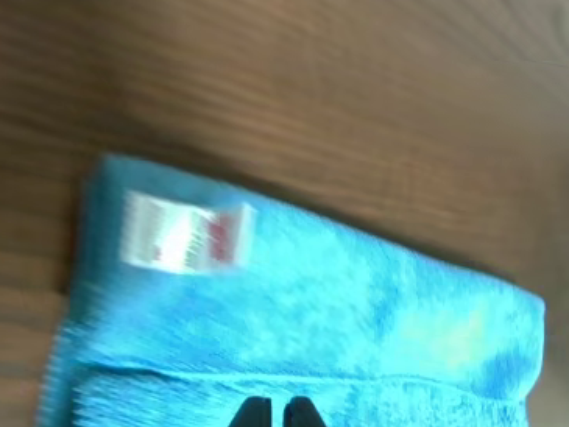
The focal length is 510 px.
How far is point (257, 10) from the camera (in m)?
0.216
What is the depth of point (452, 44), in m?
0.317
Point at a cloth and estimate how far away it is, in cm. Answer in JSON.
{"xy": [351, 324], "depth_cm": 22.1}
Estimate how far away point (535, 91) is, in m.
0.394
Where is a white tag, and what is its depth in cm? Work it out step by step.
Pixel: (181, 239)
Edge pixels: (182, 273), (189, 205)
Span in pixels = sqrt((189 - 182)**2 + (273 - 205)**2) = 68 px
Physical span ~ 2.2 cm
Depth = focal length * physical span / span in pixels = 510 * 2.2 / 68 = 16.5 cm
